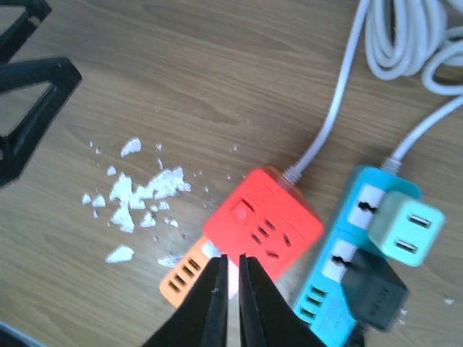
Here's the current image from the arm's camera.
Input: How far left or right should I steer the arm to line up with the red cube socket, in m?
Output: Right 0.021 m
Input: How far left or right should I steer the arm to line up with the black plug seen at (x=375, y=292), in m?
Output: Right 0.092 m
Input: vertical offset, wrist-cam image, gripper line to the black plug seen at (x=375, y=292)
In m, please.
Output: Down 0.077 m
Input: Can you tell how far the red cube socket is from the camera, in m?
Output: About 0.183 m
